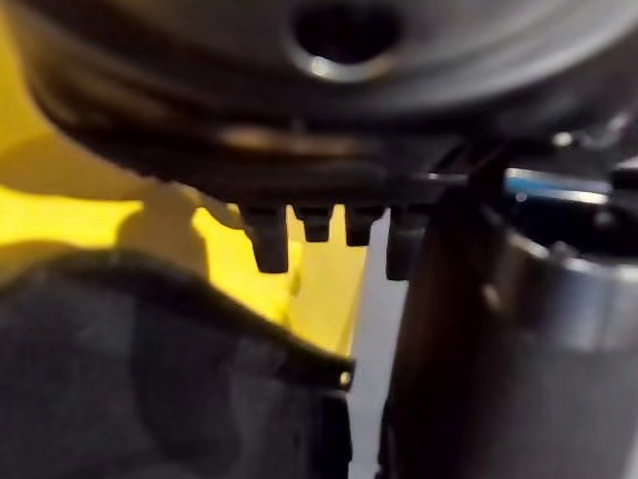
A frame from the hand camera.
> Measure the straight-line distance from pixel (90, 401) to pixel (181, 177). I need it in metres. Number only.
0.052
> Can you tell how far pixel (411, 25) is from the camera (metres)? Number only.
0.042
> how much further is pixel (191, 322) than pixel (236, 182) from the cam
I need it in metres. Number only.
0.038
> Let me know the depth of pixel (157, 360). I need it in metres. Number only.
0.090
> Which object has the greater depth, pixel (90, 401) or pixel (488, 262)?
pixel (90, 401)
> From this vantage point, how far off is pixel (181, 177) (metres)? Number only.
0.068
